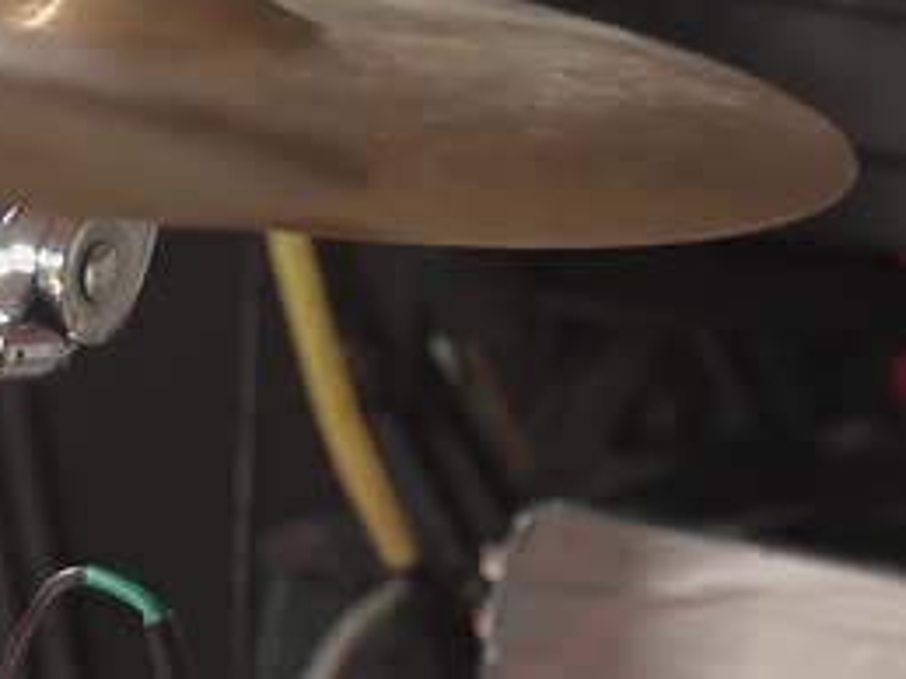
i need the depth for the metal clamp at (54, 288)
Use feet. Leave out the unit.
4.0

i need the depth for the yellow cable at (337, 400)
Use feet. Leave out the unit.
5.7

i need the depth for the spot at pixel (890, 155)
Use feet. Leave out the unit.
5.5

i need the depth for the spot at pixel (711, 26)
Use feet. Leave out the unit.
5.6

i need the depth for the spot at pixel (271, 187)
Use feet. Leave out the unit.
3.3

i need the depth for the spot at pixel (89, 281)
Use feet. Leave out the unit.
4.0

